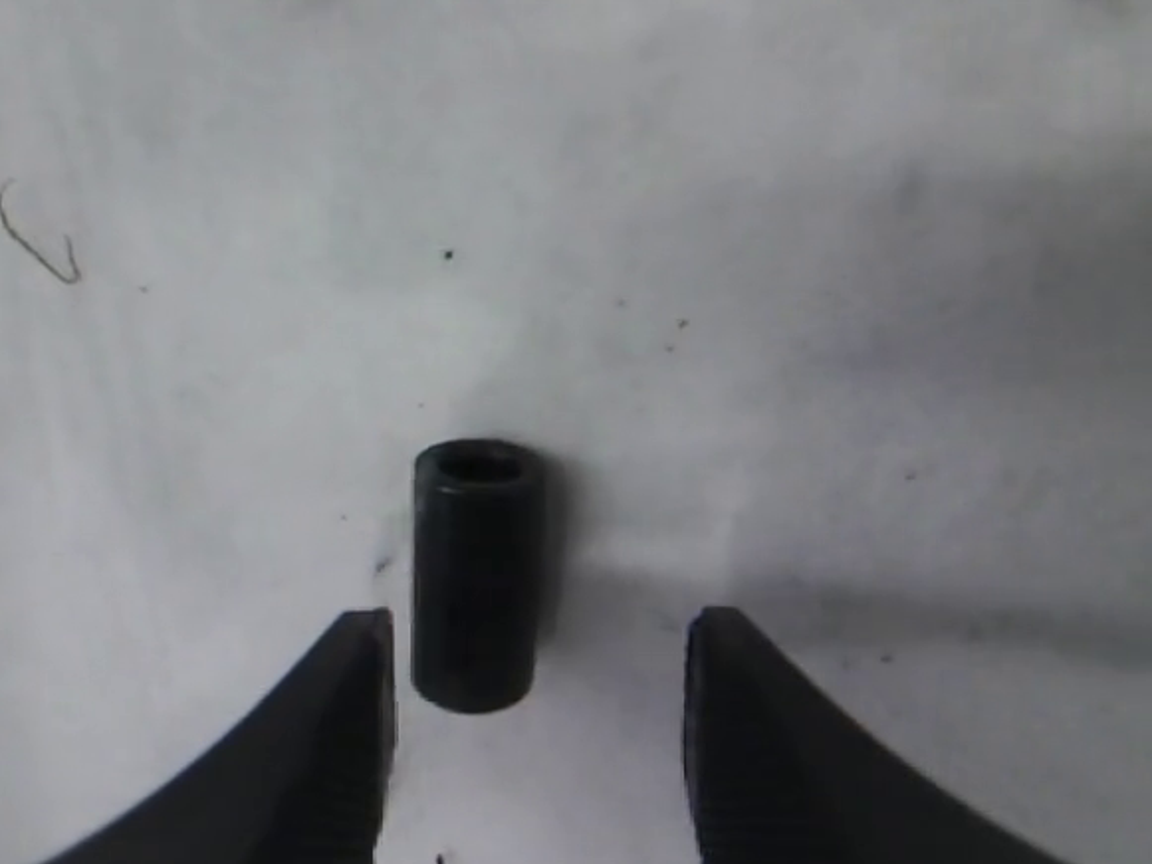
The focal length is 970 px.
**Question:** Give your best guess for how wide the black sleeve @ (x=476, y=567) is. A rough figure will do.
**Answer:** 2 centimetres

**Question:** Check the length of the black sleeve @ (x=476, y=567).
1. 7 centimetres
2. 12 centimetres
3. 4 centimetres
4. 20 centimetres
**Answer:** 3

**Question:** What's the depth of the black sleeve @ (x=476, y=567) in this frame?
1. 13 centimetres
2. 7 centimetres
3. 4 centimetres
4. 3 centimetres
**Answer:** 1

